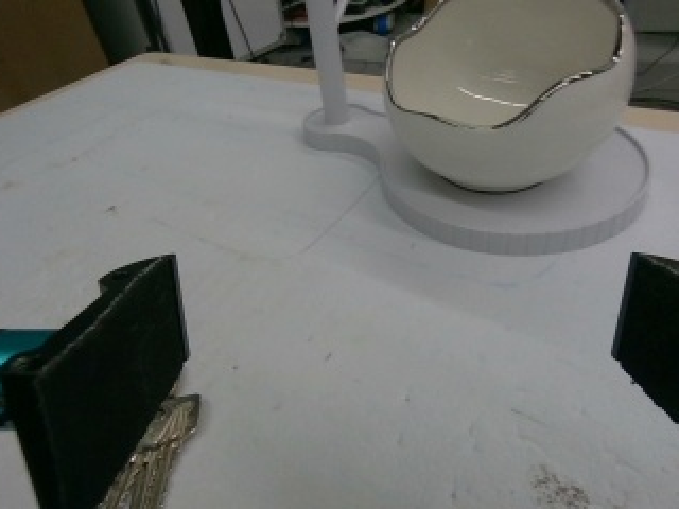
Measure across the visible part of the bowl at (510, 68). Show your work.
Physical size: about 12.7 cm
Edges: (385, 95), (629, 95)
Size in the image = 629 - 385 = 244 px
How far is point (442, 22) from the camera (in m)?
0.292
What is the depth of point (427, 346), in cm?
21.7
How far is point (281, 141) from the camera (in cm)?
39.2
